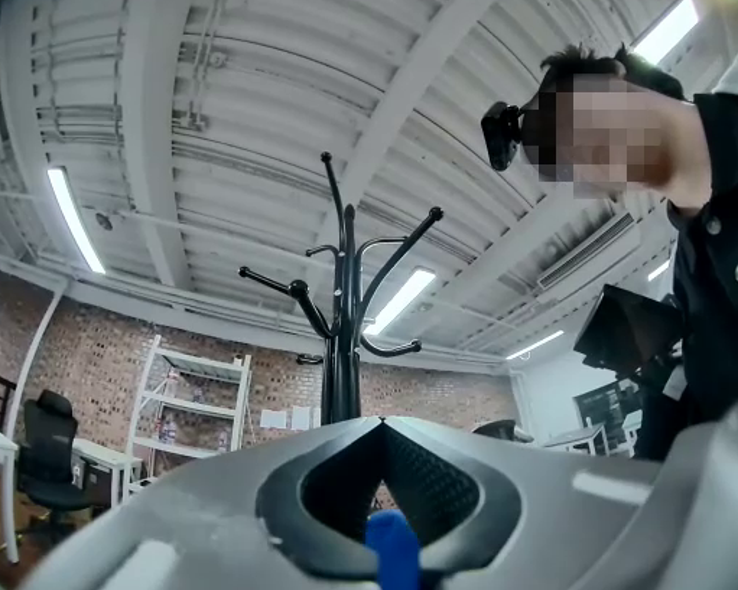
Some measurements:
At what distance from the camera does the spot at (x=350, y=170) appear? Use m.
The depth is 1.39 metres.
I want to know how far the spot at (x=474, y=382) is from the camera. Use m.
Roughly 4.04 metres from the viewpoint.
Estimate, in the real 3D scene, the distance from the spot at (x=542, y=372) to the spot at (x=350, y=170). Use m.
5.29 metres
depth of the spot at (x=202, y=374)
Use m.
2.16 metres, roughly.
